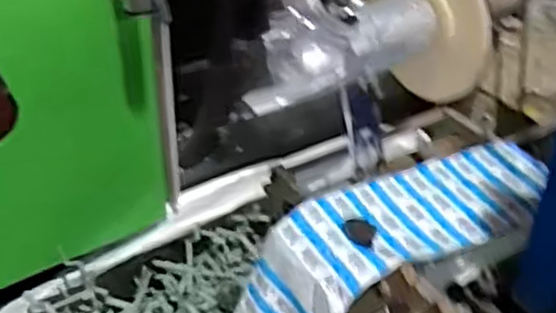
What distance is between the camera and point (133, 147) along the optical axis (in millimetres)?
1093

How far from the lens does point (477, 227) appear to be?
60.5 cm

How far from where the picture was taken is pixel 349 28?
553 millimetres

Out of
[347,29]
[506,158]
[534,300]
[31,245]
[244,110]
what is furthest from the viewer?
[244,110]

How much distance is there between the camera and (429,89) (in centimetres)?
65.6

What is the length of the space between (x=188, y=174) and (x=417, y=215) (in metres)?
0.618

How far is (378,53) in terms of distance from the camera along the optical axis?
0.570m

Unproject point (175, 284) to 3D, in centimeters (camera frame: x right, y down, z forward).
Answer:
(-14.5, 18.3, 103.3)

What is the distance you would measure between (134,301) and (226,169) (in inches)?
10.39

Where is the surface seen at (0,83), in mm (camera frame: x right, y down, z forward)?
(-388, -103, 1028)

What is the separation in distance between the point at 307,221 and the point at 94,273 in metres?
0.512

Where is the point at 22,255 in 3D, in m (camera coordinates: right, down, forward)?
(-0.404, 0.157, 1.158)

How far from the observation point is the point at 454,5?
0.617m

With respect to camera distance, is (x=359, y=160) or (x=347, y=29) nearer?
(x=347, y=29)

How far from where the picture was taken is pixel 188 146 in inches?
48.68

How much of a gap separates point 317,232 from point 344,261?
1.53 inches

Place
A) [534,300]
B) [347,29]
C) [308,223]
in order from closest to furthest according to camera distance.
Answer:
[534,300], [347,29], [308,223]

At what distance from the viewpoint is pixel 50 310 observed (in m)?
0.966

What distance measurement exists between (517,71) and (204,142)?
786 mm

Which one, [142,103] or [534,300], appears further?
[142,103]

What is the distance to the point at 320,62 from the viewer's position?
0.550m

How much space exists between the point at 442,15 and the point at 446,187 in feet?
0.499
